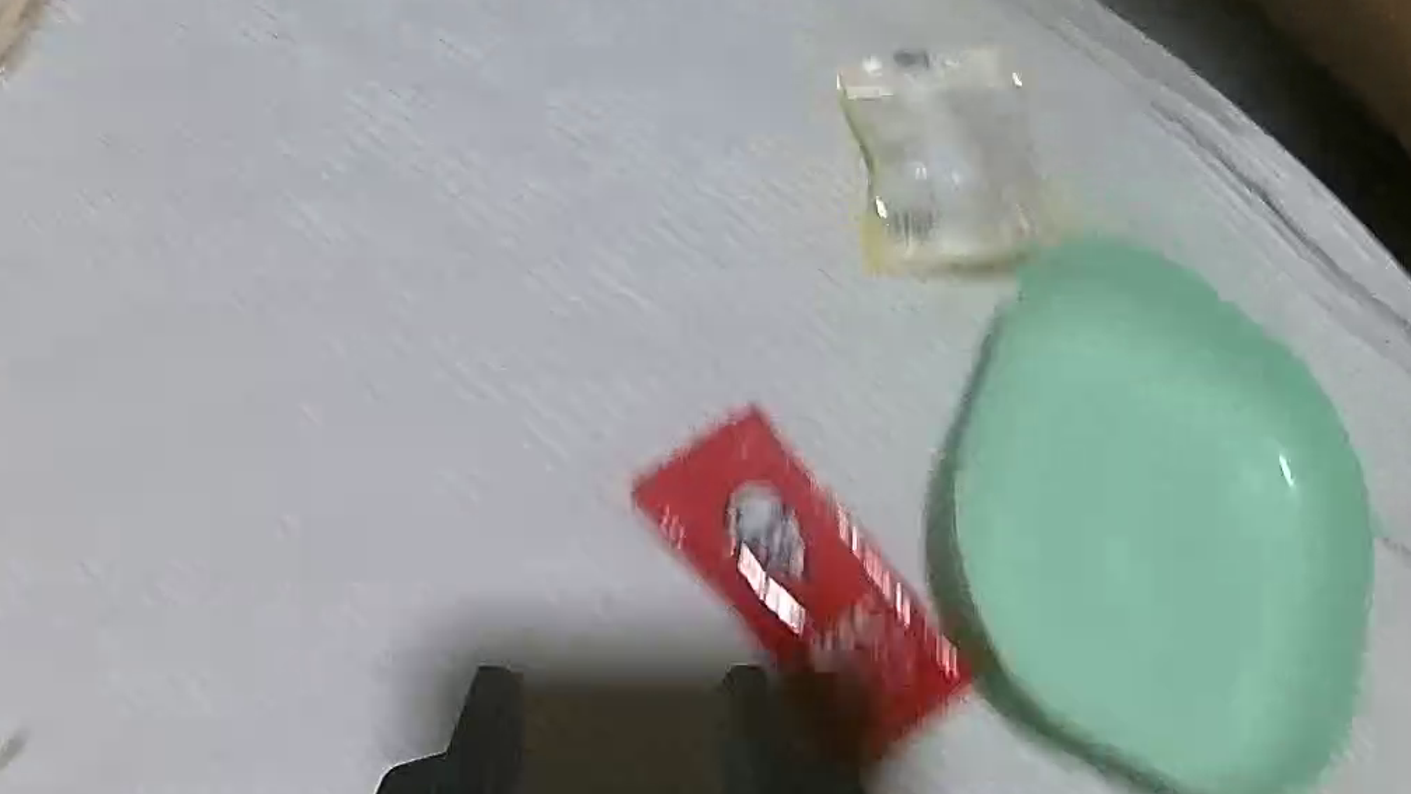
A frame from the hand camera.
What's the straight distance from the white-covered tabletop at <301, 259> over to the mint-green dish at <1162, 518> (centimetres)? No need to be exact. 21 centimetres
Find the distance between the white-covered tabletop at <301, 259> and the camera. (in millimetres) 184 millimetres
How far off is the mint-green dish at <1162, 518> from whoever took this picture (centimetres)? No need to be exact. 18 centimetres
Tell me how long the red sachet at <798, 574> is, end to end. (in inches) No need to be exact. 3 inches
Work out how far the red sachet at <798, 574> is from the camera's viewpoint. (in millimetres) 165 millimetres
